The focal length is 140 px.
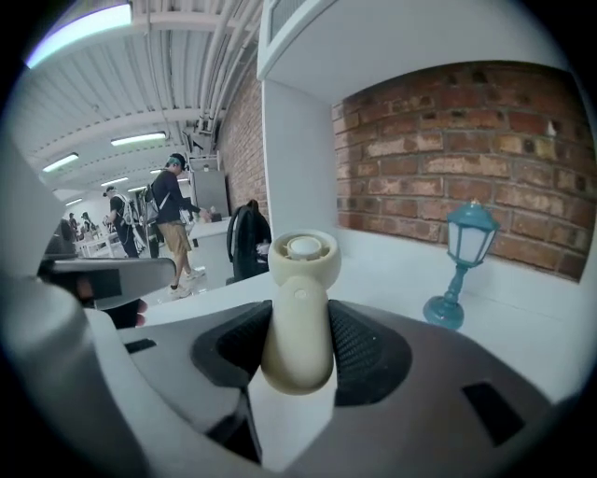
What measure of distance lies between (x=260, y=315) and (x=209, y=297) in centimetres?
26.9

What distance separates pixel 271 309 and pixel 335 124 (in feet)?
2.041

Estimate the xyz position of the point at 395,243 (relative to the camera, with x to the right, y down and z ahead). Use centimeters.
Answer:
(25.1, 2.5, 32.8)

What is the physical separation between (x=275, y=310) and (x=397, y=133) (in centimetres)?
50.4

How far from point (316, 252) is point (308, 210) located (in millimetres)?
287

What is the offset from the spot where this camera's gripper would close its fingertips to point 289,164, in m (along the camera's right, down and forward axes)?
(-0.018, -0.227, 0.232)

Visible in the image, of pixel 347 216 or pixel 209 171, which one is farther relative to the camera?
pixel 209 171

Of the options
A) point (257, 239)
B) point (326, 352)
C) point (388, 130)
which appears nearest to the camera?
point (326, 352)

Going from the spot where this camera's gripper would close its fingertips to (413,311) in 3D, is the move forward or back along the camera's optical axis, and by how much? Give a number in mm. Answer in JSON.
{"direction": "forward", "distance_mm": 88}

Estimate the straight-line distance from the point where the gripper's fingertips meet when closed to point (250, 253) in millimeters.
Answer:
707

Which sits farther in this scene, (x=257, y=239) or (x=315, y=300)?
(x=257, y=239)

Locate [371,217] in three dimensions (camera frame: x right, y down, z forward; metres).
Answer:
(0.244, -0.053, 0.449)

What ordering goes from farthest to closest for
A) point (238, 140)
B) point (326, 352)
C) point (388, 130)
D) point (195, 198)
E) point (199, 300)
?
point (195, 198) → point (238, 140) → point (388, 130) → point (199, 300) → point (326, 352)

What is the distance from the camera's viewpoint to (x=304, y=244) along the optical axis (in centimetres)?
13.1

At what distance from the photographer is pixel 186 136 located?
8.256 feet

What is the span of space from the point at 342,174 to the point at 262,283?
46.2 cm

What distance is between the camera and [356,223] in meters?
0.501

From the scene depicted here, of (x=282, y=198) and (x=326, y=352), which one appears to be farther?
(x=282, y=198)

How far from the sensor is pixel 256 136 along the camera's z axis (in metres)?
1.059

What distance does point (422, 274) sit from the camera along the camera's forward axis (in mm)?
275

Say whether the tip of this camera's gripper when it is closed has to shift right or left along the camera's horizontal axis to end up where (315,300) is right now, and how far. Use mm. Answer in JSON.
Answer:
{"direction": "right", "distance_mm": 19}

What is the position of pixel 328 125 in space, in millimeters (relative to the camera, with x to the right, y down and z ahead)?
(94, -347, 387)

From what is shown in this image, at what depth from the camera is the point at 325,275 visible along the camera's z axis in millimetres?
122

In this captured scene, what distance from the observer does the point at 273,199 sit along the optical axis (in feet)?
1.092

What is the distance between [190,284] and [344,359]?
7.373 feet

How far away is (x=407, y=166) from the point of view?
1.047 feet

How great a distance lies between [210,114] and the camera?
1.807 meters
